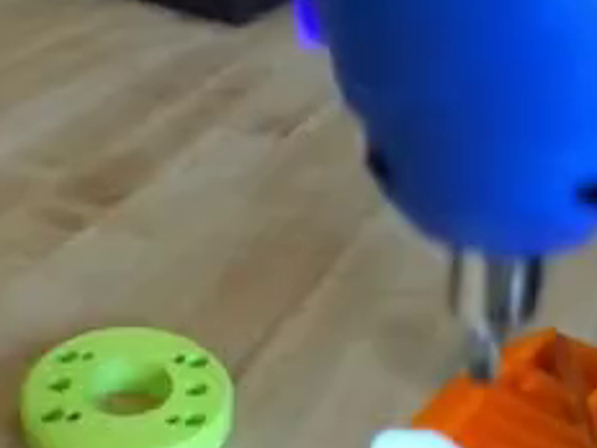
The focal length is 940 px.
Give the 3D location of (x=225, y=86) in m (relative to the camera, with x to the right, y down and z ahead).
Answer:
(-0.056, -0.105, 0.745)

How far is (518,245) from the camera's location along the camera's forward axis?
0.335 feet

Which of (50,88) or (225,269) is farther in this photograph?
(50,88)

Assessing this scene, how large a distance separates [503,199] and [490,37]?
0.018 metres

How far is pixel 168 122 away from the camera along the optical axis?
0.681 metres

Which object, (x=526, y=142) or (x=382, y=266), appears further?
(x=382, y=266)

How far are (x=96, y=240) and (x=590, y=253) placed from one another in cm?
30.0

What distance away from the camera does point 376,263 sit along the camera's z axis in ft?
1.788

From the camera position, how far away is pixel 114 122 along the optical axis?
671 millimetres

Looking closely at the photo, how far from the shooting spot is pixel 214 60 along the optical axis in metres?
0.788

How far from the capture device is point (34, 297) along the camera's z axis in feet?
1.593

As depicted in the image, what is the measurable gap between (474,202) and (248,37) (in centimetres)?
76.4

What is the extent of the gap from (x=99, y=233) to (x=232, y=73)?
0.261m

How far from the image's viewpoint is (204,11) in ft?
2.762

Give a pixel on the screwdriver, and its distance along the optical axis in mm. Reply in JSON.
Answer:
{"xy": [539, 32], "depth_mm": 85}

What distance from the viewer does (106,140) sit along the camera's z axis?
2.123ft

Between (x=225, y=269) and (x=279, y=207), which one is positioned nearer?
(x=225, y=269)

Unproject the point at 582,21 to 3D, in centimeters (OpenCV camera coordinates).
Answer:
(2.5, -1.8, 8.4)
